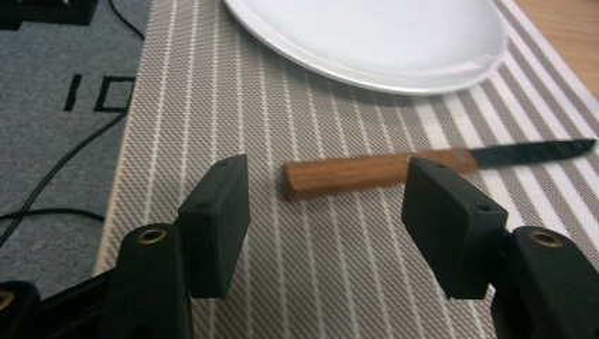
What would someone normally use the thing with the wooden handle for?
Cutting food.
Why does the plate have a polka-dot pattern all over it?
It doesn't; the plate is plain white.
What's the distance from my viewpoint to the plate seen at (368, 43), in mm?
It's 201 millimetres away.
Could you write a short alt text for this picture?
A wooden-handled knife lies between two black gripper fingers on a striped mat, near a white plate.
